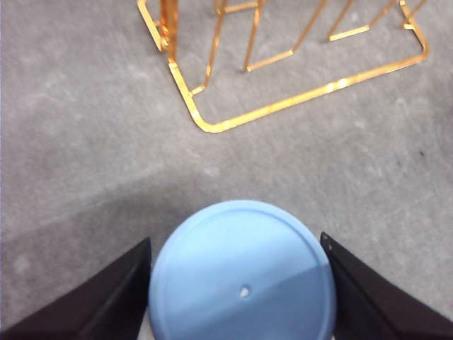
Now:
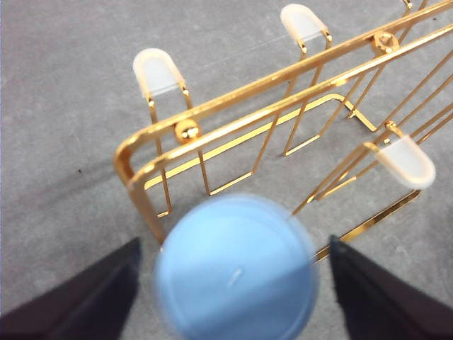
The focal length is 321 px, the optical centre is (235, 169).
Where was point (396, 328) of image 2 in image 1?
on the gripper
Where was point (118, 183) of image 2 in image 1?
out of view
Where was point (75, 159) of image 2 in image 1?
out of view
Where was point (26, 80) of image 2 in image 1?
out of view
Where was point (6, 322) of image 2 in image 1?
on the gripper
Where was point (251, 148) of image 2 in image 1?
out of view
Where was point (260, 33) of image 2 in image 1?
out of view
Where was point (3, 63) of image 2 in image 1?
out of view
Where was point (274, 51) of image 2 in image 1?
out of view
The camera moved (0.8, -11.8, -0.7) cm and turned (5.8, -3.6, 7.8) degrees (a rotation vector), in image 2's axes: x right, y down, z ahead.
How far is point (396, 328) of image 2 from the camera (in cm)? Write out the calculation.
Match in image 1: it moves with the camera, so can't triangulate
Depth by eye: about 8.1 cm
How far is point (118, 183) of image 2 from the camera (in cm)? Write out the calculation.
Match in image 1: out of view, so can't triangulate
Depth by eye: about 28.3 cm
